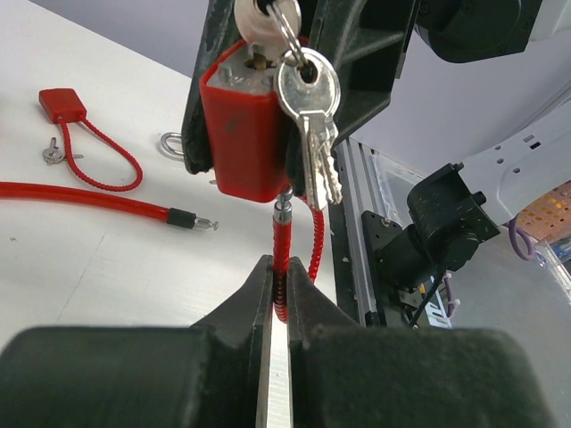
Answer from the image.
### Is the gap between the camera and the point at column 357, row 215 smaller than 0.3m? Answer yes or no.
No

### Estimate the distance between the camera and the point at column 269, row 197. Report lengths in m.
0.089m

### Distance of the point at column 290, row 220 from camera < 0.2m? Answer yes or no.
Yes

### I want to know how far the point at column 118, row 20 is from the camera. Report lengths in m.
0.531m

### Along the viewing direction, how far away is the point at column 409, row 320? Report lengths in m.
0.398m

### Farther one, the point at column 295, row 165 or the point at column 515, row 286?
The point at column 515, row 286

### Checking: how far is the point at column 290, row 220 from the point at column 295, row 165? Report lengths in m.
0.033m

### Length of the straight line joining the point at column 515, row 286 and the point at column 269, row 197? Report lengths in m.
0.663m

